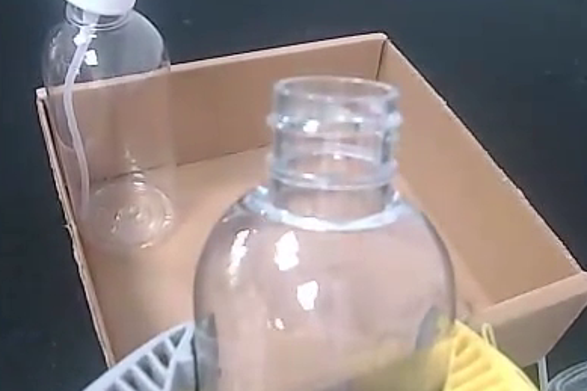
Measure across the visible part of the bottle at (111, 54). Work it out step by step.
Physical size ≈ 3.8 cm
Endpoints: (43, 59), (167, 51)
Size in the image = √((167 − 43)² + (59 − 51)²) = 124 px
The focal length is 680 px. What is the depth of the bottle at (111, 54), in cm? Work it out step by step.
Depth = focal length × physical size ÷ size in the image = 680 × 3.8 ÷ 124 = 20.8 cm
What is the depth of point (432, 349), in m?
0.108
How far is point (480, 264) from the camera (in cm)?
28.0
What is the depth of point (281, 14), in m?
0.418
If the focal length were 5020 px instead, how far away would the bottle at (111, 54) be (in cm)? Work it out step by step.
Depth = focal length × physical size ÷ size in the image = 5020 × 3.8 ÷ 124 = 153.8 cm
